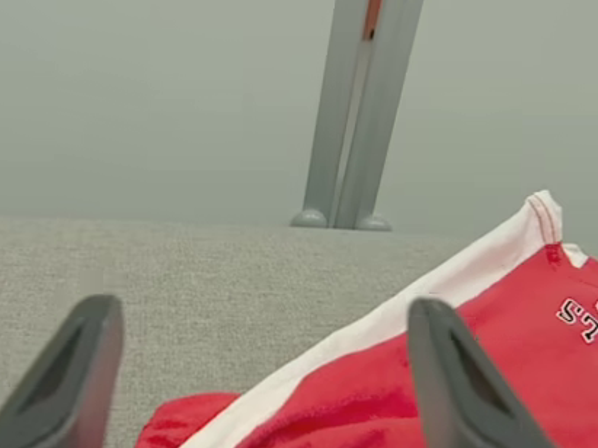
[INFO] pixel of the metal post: <399, 8>
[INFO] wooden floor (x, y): no wooden floor visible
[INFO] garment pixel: <591, 435>
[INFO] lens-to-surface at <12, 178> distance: 696 mm
